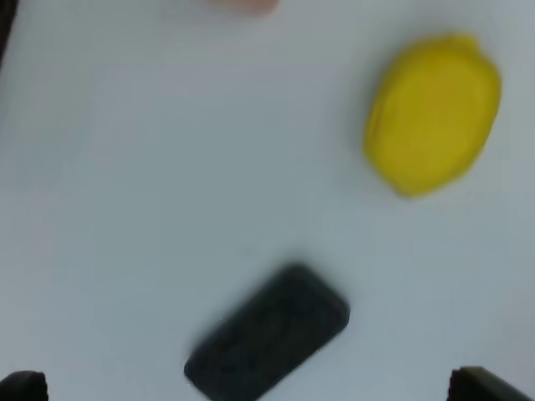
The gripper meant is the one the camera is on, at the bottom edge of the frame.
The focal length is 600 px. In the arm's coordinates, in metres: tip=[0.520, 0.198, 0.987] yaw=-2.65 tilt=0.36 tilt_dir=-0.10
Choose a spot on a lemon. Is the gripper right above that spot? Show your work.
Lemon: pixel (432, 112)
Where the gripper would land: (358, 212)
Gap right in the image ≈ 0.037 m
Gap up in the image ≈ 0.055 m
Image right, in the arm's axes = (cos(yaw), sin(yaw)) = (cos(-2.65), sin(-2.65)) = (-0.882, -0.472)
Image up, in the arm's axes = (-sin(yaw), cos(yaw)) = (0.472, -0.882)
Move = gap right × image right + gap up × image up = 0.037 × (-0.882, -0.472) + 0.055 × (0.472, -0.882) = (-0.007, -0.066) m
Goal = tip + move = (0.520, 0.198) + (-0.007, -0.066) = (0.513, 0.132) m
Length of the move = √((-0.007)² + (-0.066)²) = 0.066 m
Lined up (within 0.02 m)? 0.066 ≥ 0.02, so no
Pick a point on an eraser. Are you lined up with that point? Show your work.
Eraser: pixel (267, 337)
Where the gripper would land: (358, 212)
Gap right in the image ≈ -0.052 m
Gap up in the image ≈ -0.080 m
Image right, in the arm's axes = (cos(yaw), sin(yaw)) = (cos(-2.65), sin(-2.65)) = (-0.882, -0.472)
Image up, in the arm's axes = (-sin(yaw), cos(yaw)) = (0.472, -0.882)
Move = gap right × image right + gap up × image up = -0.052 × (-0.882, -0.472) + (-0.080) × (0.472, -0.882) = (0.008, 0.095) m
Goal = tip + move = (0.520, 0.198) + (0.008, 0.095) = (0.528, 0.293) m
Length of the move = √(0.008² + 0.095²) = 0.095 m
Lined up (within 0.02 m)? 0.095 ≥ 0.02, so no
